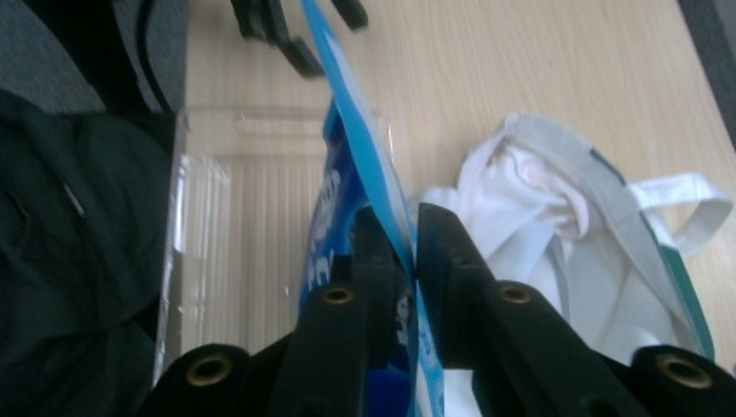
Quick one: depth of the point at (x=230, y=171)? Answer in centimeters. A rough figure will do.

approximately 35 centimeters

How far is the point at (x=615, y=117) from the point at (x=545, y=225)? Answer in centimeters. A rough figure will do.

approximately 20 centimeters

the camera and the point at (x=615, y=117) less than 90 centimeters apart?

yes

